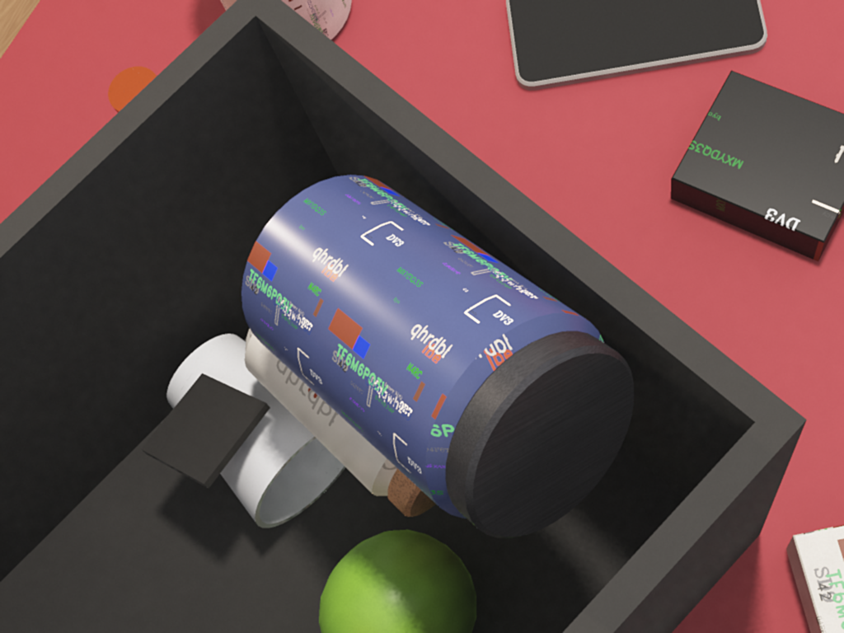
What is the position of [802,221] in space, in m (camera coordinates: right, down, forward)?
(0.205, -0.051, 0.678)

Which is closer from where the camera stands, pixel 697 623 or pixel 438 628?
pixel 438 628

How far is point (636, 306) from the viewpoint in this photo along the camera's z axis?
475 millimetres

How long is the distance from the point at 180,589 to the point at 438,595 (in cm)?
17.1

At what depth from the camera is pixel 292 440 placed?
633 mm

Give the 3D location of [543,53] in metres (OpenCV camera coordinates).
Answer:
(0.074, -0.159, 0.764)

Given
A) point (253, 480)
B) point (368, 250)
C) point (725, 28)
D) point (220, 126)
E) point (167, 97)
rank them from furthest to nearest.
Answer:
1. point (725, 28)
2. point (253, 480)
3. point (220, 126)
4. point (167, 97)
5. point (368, 250)

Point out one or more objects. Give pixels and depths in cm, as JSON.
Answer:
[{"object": "jar", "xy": [438, 354], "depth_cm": 44.2}]

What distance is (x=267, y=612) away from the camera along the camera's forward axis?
67.9cm

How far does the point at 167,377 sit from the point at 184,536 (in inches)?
3.53

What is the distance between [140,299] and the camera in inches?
24.79

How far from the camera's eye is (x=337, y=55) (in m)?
0.536

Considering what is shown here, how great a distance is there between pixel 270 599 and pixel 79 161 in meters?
0.269

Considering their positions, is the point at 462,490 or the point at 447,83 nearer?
the point at 462,490

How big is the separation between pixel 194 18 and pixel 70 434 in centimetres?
30.8

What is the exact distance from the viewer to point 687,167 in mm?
700

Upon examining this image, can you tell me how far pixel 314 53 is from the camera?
539 mm

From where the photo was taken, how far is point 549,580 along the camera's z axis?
659 millimetres
